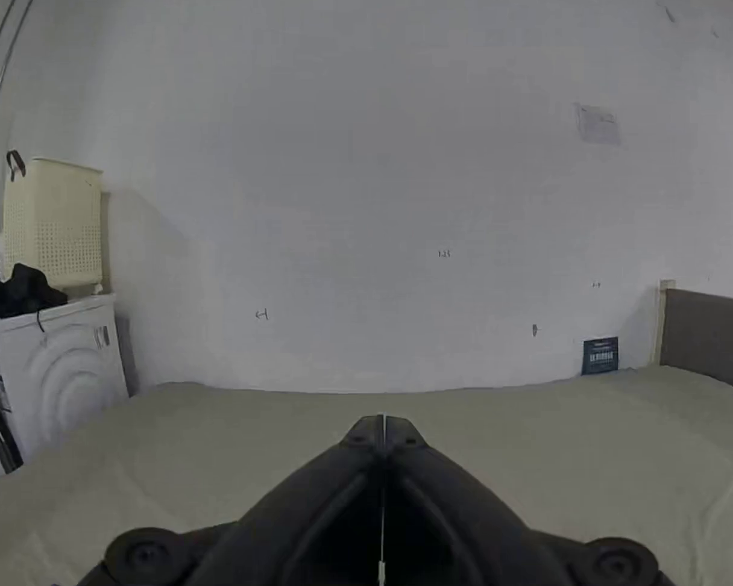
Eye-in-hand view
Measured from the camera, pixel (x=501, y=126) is 42.2 inches away.
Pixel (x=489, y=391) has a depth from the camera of 43.3 inches.
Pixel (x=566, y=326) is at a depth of 45.0 inches.
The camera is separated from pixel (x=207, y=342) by 47.8 inches.
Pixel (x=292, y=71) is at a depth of 42.5 inches.
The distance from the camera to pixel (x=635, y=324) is 44.3 inches.
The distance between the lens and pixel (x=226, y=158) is 44.6 inches.
